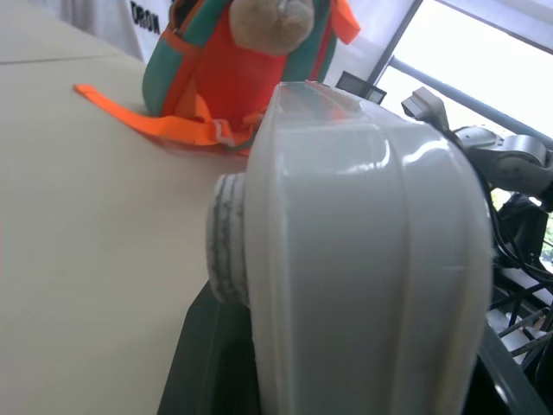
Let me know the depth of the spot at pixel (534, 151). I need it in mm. 366
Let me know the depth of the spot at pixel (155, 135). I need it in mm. 302
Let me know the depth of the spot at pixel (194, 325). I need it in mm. 63
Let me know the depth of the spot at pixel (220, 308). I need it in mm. 66
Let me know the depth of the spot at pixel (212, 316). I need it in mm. 65
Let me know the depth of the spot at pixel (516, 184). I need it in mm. 371
